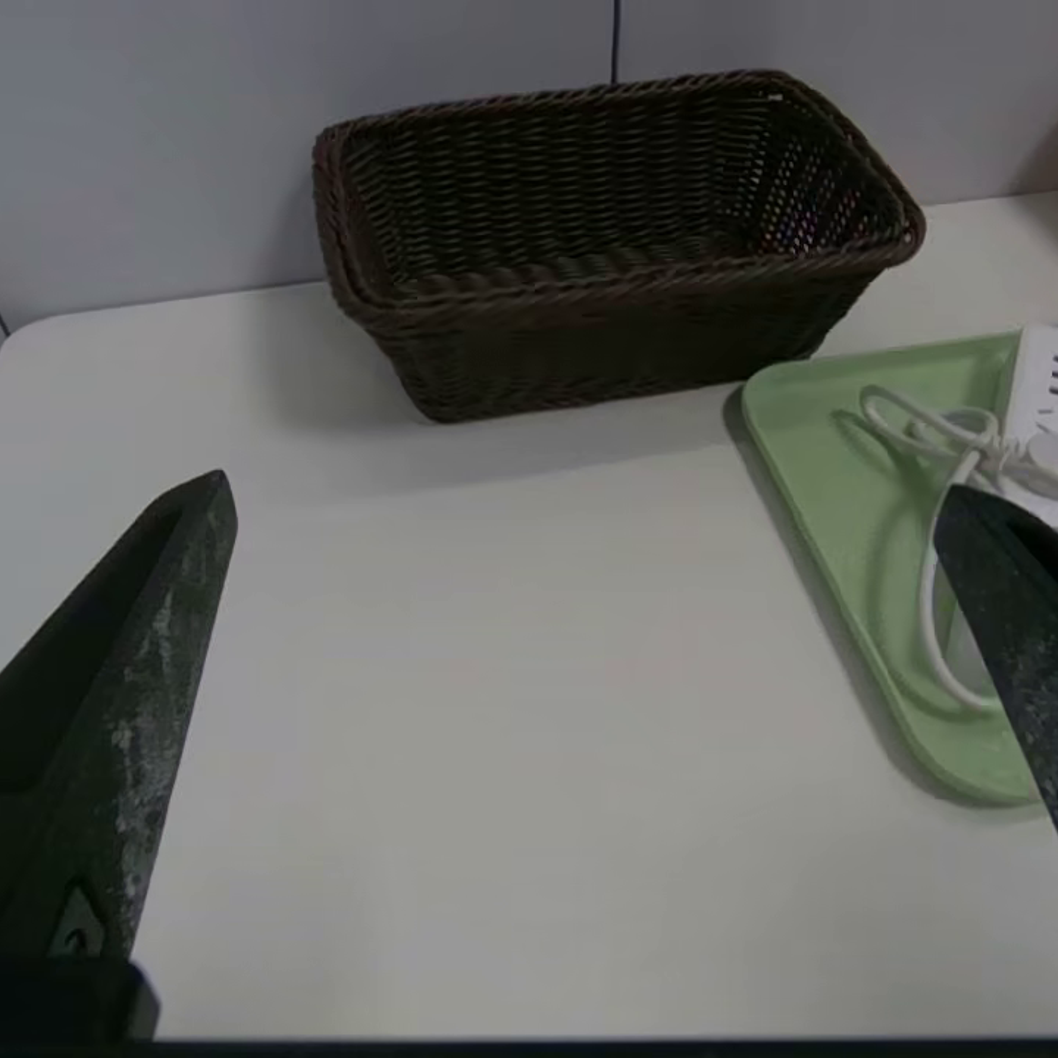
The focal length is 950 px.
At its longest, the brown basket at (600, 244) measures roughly 29.3 centimeters.
